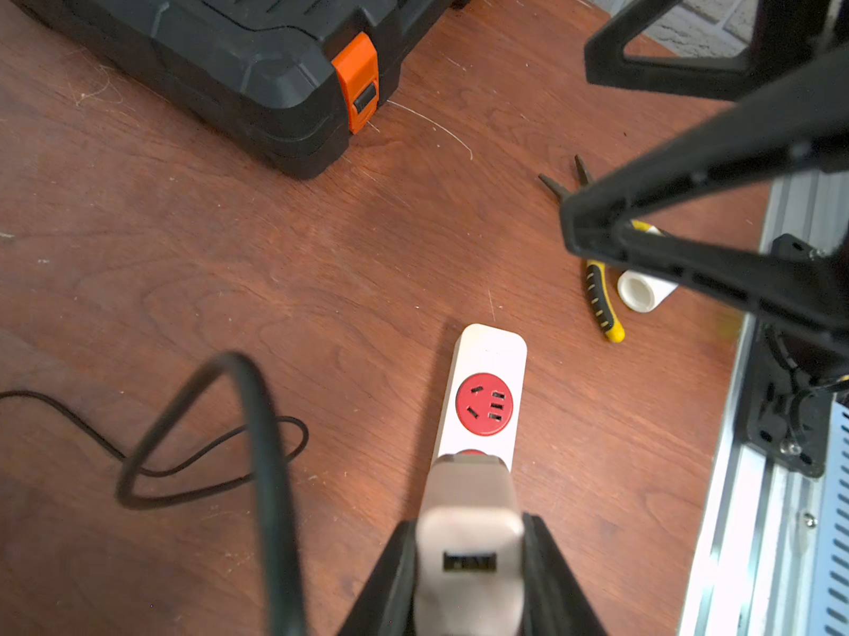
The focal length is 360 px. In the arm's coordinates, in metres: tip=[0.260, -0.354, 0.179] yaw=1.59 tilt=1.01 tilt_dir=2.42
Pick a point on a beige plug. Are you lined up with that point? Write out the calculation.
Beige plug: pixel (469, 555)
Spot straight below the gripper: (472, 527)
Error right in the image ≈ -0.009 m
Error up in the image ≈ -0.003 m
Image right, in the arm's axes = (cos(yaw), sin(yaw)) = (cos(1.59), sin(1.59)) = (-0.019, 1.000)
Image up, in the arm's axes = (-sin(yaw), cos(yaw)) = (-1.000, -0.019)
Move = error right × image right + error up × image up = -0.009 × (-0.019, 1.000) + (-0.003) × (-1.000, -0.019) = (0.003, -0.009) m
New position = tip + move = (0.260, -0.354) + (0.003, -0.009) = (0.263, -0.363) m
Length of the move = √(0.003² + (-0.009)²) = 0.009 m
Lined up (within 0.02 m)? 0.009 < 0.02, so yes
